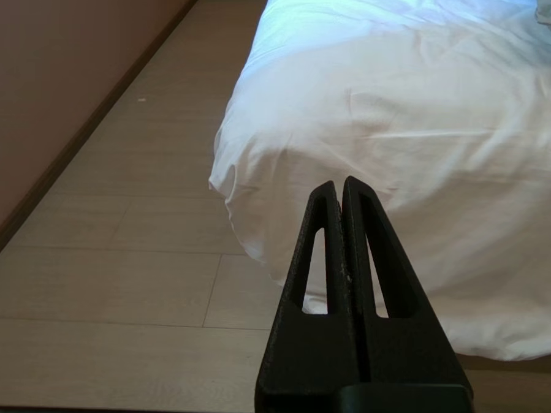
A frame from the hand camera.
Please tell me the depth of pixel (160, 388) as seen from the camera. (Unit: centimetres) around 77.9 cm
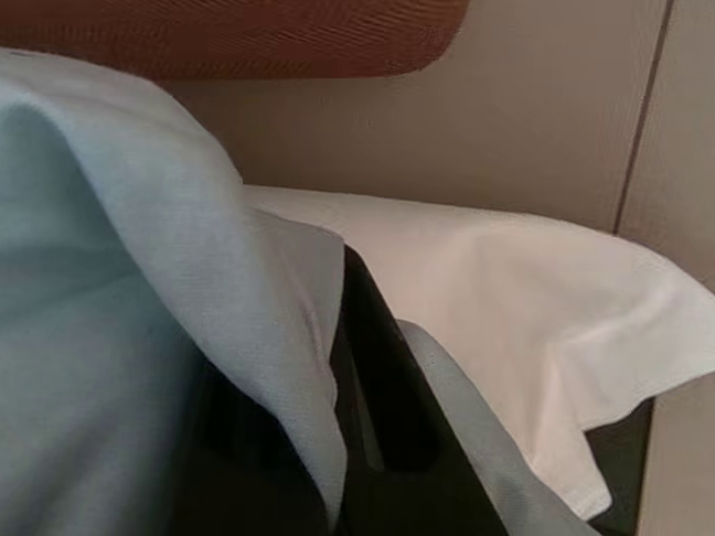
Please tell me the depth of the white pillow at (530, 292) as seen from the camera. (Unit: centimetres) around 36.3 cm
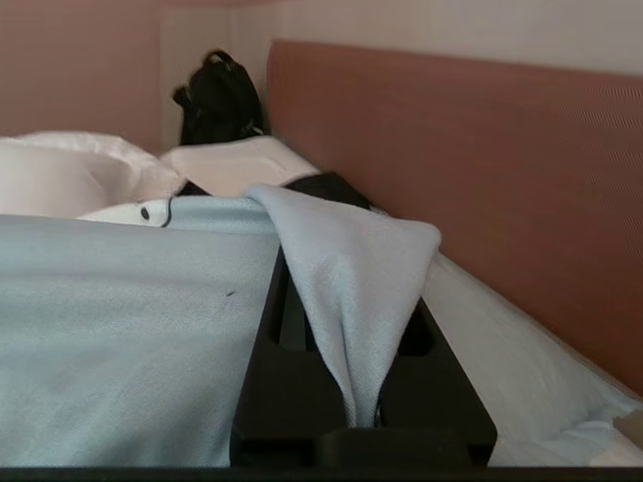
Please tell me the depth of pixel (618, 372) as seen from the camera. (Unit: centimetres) around 47.7 cm
